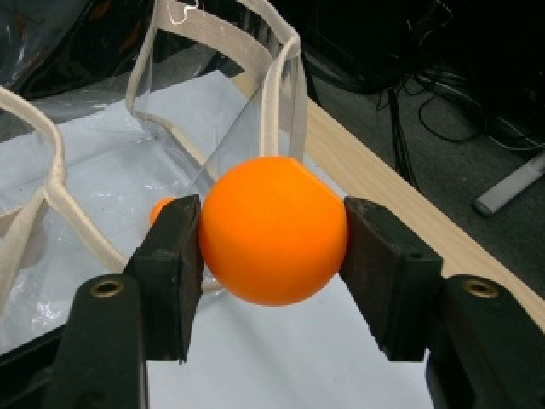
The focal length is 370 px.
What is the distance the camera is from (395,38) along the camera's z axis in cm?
146.5

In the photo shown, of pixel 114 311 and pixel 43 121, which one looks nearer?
pixel 114 311

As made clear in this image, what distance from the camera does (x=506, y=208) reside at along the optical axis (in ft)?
4.424

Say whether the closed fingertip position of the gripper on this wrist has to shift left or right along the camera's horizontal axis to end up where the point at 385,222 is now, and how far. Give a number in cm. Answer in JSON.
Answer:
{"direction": "right", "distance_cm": 2.6}

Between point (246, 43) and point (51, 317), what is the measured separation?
270 mm

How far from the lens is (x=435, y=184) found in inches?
53.45

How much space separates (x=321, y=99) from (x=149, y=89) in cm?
124.7

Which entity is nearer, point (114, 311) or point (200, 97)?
point (114, 311)

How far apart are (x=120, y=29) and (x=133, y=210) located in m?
0.167

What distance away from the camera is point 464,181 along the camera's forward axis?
1392mm

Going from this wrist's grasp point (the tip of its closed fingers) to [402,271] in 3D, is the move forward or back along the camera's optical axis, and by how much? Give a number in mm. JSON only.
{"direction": "back", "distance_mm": 42}

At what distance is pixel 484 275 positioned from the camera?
1.334ft

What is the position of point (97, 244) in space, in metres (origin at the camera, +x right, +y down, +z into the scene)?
(-0.064, 0.015, 0.130)

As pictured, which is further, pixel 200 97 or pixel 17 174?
pixel 200 97

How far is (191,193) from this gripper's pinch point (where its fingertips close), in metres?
0.276

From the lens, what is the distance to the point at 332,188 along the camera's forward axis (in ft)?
1.379

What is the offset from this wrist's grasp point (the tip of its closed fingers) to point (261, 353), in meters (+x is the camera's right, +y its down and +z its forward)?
(-0.008, 0.113, 0.184)

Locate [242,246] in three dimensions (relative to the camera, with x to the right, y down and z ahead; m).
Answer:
(-0.006, 0.009, 0.077)

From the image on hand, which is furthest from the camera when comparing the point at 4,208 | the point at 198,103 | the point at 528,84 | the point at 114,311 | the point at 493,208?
the point at 528,84

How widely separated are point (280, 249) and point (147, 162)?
345mm

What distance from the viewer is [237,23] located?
29.6 centimetres

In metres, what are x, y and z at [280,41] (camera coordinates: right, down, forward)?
(0.004, -0.096, 0.219)

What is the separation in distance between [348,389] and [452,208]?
1159 mm

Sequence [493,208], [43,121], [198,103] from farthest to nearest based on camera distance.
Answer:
[493,208] → [198,103] → [43,121]

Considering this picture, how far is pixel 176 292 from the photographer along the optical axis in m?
0.069

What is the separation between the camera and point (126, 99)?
0.359 meters
